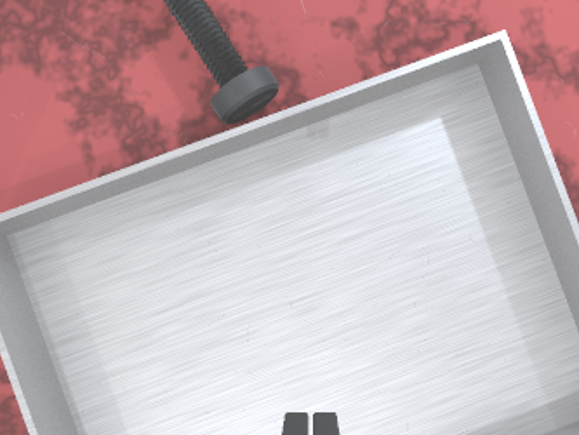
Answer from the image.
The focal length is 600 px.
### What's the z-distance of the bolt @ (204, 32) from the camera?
33.1 centimeters.

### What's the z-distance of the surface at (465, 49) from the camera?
30.9 centimeters.

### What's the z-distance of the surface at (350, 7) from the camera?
35.8 centimeters.

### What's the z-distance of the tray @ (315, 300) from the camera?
34.7 centimeters.

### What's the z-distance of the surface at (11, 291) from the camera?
33.5 centimeters.

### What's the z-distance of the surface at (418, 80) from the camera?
33.9 centimeters.

